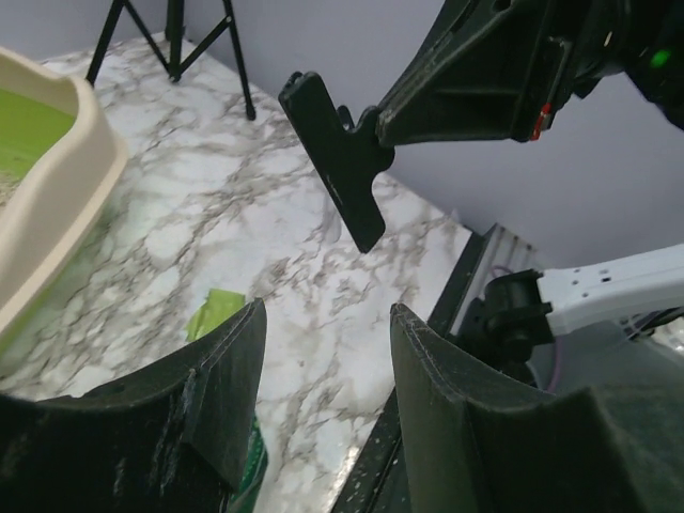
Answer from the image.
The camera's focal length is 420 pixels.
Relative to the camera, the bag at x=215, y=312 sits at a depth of 0.296m.
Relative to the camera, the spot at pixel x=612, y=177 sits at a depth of 0.645m.
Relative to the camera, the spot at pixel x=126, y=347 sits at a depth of 0.427m.
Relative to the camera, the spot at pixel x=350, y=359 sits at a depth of 0.512m.
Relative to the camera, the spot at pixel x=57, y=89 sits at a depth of 0.435m.
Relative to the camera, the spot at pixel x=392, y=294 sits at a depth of 0.601m.
